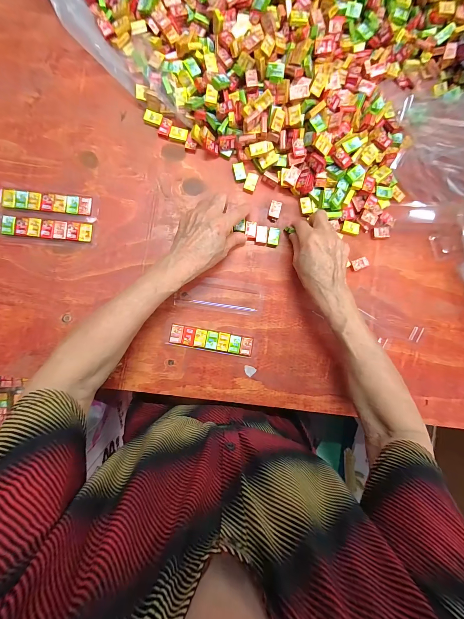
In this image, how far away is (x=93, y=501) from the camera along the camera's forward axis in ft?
0.732

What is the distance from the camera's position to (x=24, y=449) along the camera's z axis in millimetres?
203

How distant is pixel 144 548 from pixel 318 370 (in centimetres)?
29.4

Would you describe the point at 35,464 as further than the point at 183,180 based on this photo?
No

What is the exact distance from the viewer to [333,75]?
0.370m

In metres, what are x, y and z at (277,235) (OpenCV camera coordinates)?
(0.071, -0.114, 0.392)

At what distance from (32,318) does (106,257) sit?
133mm

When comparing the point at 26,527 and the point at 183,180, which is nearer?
the point at 26,527

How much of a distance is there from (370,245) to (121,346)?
0.395m

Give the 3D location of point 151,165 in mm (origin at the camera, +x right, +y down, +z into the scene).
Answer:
(-122, -219, 382)

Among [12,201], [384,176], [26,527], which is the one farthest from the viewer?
[384,176]

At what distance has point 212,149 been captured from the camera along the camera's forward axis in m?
0.379

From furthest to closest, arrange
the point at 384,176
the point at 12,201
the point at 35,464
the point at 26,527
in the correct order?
the point at 384,176 > the point at 12,201 > the point at 35,464 > the point at 26,527

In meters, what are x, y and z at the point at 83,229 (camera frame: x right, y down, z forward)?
(-0.211, -0.114, 0.359)

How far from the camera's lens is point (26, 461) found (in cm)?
19.5

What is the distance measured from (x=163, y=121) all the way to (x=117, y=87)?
8.8 cm

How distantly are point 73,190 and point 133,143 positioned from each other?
0.369 ft

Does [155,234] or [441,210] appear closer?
[155,234]

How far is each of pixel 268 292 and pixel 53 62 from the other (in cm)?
46.4

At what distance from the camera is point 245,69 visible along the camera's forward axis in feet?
1.174

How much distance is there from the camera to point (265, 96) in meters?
0.345

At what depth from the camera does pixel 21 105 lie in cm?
35.8

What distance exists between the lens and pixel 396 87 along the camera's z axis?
41.5cm
